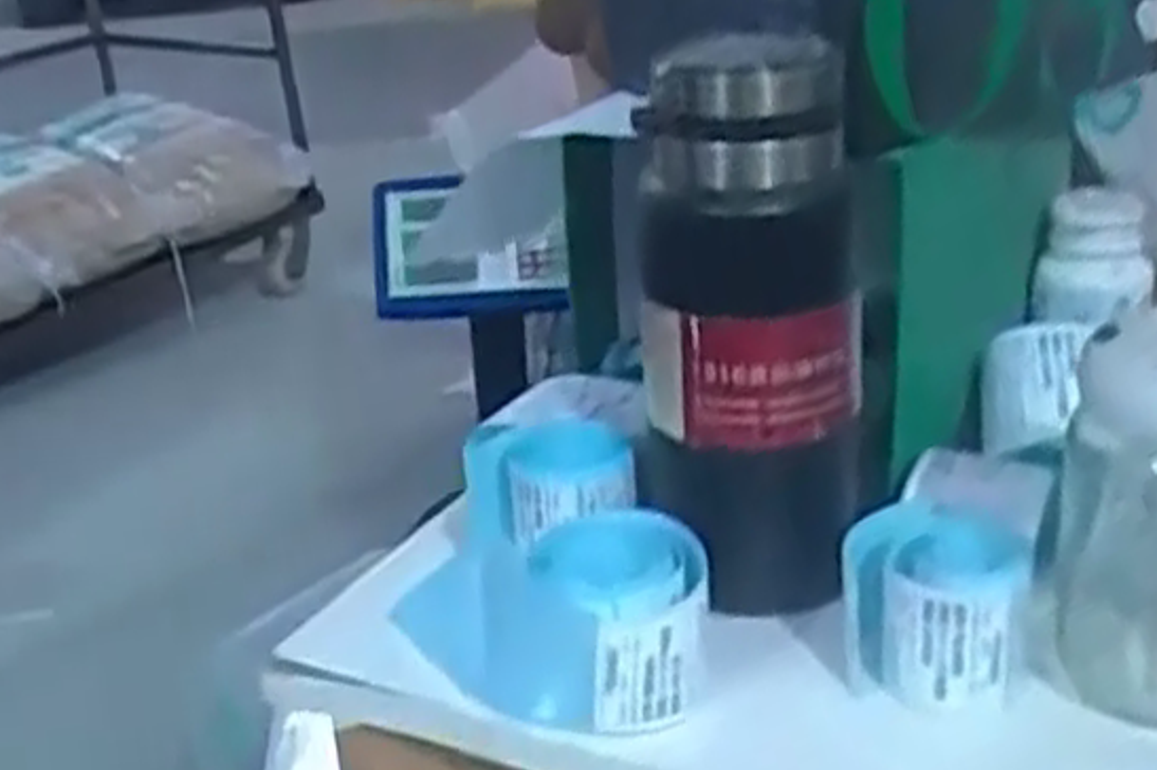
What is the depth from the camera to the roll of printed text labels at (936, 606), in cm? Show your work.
Edges: (932, 503), (932, 712)
True size across the view ≈ 7.4 cm
Size in pixels = 712 − 503 = 209 px
Focal length ≈ 1520 px
Distance from the camera = focal length × true size / size in pixels = 1520 × 7.4 / 209 = 53.8 cm
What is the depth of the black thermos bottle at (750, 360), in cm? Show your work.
Edges: (739, 33), (762, 616)
True size across the view ≈ 22.0 cm
Size in pixels = √((762 − 739)² + (616 − 33)²) = 583 px
Distance from the camera = focal length × true size / size in pixels = 1520 × 22.0 / 583 = 57.4 cm
